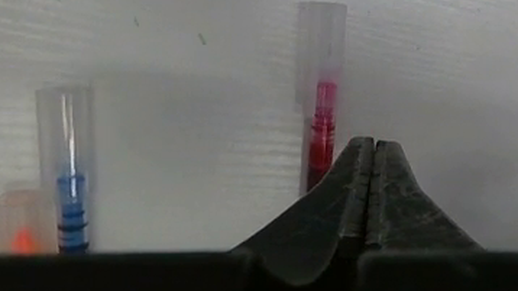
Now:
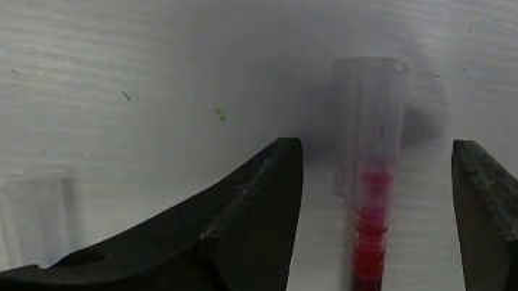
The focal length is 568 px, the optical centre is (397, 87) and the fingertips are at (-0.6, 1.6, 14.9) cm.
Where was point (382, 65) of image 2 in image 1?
[327, 5]
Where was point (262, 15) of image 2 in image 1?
out of view
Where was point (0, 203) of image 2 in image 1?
[39, 98]
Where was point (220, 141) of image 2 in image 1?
[201, 59]
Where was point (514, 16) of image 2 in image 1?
out of view
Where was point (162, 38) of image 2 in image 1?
out of view
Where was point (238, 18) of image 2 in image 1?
out of view
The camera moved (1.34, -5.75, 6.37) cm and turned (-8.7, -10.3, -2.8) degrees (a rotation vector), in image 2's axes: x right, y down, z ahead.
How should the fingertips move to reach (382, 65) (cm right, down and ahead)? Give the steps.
Match in image 1: (327, 5)
Lens distortion: small
Corrected for the turn = (327, 5) rotated by (8.7, 10.3, 2.8) degrees = (435, -86)
Shift in y = -86 − 65 = -151 px
Pixels from centre = -86 − 87 = -173 px
Depth = (focal length × move down − pixels from centre × move ahead) ÷ shift = (568 × (-5.75) − (-173) × 6.37) ÷ (-151) = (-3266 − (-1102.01)) ÷ (-151) = -2163.99 ÷ (-151) = 14.3 cm
Right of the camera = (x − centre x) × depth ÷ focal length = (382 − 397) × 14.3 ÷ 568 = -0.4 cm
Down from the camera = (y − centre y) × depth ÷ focal length = (65 − 87) × 14.3 ÷ 568 = -0.6 cm
Offset = (right, down, depth) − fingertips = (-0.4, -0.6, 14.3) − (-0.6, 1.6, 14.9) = (0.2, -2.2, -0.6) cm
Between the fingers? maybe
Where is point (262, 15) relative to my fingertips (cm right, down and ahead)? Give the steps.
Match in image 1: out of view, so can't triangulate
Depth ≈ 13.4 cm
Right of the camera = (x − centre x) × depth ÷ focal length = (262 − 397) × 13.4 ÷ 568 = -3.2 cm
Down from the camera = (y − centre y) × depth ÷ focal length = (15 − 87) × 13.4 ÷ 568 = -1.7 cm
Offset = (right, down, depth) − fingertips = (-3.2, -1.7, 13.4) − (-0.6, 1.6, 14.9) = (-2.6, -3.3, -1.5) cm
Between the fingers? no
